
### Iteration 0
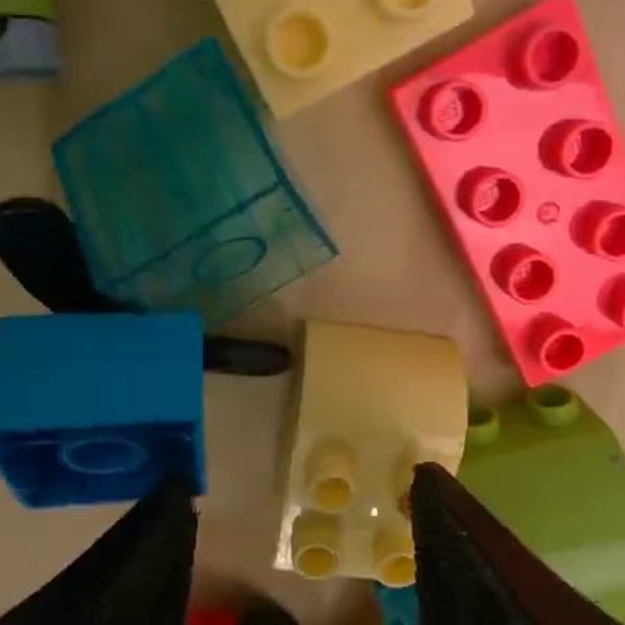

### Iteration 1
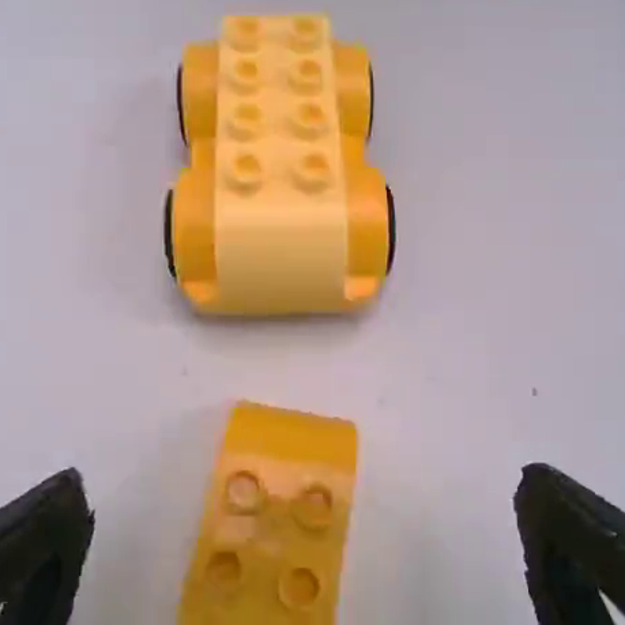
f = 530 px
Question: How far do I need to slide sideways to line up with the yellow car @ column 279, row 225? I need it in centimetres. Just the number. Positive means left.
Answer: 0.6

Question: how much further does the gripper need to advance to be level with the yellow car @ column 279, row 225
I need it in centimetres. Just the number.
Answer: 5.4

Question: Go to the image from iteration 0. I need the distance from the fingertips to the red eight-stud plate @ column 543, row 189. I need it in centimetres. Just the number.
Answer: 6.8

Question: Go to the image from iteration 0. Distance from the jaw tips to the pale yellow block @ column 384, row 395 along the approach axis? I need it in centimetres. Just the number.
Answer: 0.9

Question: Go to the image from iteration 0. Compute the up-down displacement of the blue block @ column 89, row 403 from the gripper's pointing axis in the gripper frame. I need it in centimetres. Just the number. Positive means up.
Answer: 2.4

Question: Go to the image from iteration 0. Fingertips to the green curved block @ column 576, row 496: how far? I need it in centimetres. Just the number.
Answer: 5.1

